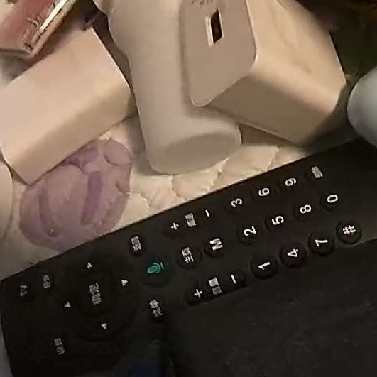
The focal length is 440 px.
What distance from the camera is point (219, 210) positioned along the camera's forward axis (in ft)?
0.443

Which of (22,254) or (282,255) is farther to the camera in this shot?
(22,254)

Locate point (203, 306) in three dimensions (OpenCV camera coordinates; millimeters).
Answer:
(3, 29, 105)

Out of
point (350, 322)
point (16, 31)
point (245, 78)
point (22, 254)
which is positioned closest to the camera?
point (350, 322)

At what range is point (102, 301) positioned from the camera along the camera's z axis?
0.129 m

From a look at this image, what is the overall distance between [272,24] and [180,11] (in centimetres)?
3.5

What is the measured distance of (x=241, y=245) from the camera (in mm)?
128

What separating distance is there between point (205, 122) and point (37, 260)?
0.246 feet

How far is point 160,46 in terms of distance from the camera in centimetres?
14.2

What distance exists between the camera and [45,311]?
0.437 ft

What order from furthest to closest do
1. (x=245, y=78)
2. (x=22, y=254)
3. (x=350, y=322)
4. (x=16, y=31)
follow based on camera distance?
1. (x=16, y=31)
2. (x=22, y=254)
3. (x=245, y=78)
4. (x=350, y=322)

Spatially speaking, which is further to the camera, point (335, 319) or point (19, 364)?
point (19, 364)

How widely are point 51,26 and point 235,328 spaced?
0.126 metres

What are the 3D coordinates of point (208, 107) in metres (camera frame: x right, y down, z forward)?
(0.005, -0.023, 0.127)

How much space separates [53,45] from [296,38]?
0.101 meters

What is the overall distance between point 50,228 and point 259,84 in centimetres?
8.7

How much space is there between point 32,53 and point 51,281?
0.082m

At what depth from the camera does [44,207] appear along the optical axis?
0.155m

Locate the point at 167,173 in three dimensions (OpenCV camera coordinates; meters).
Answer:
(-0.007, -0.005, 0.151)

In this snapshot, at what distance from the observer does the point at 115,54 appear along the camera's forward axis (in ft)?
0.536

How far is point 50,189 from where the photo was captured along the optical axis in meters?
0.158

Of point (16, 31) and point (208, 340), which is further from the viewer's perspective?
point (16, 31)

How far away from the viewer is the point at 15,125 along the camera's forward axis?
15.3cm
